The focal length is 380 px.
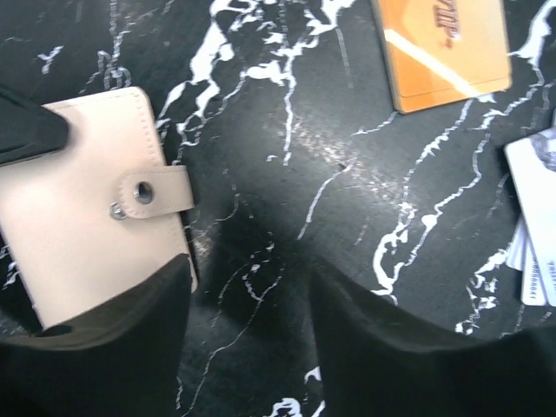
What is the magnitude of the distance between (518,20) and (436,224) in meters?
0.108

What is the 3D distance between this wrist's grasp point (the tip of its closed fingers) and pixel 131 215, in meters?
0.061

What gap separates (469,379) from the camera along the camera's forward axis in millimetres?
44

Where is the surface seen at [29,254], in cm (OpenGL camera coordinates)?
(-11.1, -2.0, -16.0)

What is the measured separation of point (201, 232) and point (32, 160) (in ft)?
0.276

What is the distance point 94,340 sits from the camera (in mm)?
62

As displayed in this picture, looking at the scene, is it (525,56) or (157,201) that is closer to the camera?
(157,201)

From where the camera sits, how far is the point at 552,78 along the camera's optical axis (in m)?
0.196

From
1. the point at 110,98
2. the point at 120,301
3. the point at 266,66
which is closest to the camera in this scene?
the point at 120,301

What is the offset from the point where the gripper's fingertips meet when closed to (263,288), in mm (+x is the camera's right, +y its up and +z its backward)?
(4, -22, -51)

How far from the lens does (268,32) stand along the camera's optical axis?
0.625 ft

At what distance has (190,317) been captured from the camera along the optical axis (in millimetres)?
200

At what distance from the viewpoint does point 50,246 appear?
0.531ft

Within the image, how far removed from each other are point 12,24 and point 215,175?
0.132 m

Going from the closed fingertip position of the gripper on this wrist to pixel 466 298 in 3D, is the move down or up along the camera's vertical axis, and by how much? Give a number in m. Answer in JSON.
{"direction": "down", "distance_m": 0.027}

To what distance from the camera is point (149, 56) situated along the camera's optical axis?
19.0 cm

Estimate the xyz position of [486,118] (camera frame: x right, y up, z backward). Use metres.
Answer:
(0.105, 0.045, -0.197)

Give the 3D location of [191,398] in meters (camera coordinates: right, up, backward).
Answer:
(-0.048, -0.105, -0.203)

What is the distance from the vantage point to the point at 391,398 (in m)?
0.059

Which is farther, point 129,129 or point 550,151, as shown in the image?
point 550,151

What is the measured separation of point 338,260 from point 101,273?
0.118 meters

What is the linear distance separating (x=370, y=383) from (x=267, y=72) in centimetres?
16.1

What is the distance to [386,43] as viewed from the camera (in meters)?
0.188

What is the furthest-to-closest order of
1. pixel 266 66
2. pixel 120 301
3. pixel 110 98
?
pixel 266 66 → pixel 110 98 → pixel 120 301

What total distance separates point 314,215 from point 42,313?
0.139 m

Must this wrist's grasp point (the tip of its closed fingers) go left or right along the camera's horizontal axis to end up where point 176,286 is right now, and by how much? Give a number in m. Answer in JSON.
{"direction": "left", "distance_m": 0.019}

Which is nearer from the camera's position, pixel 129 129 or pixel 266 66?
pixel 129 129
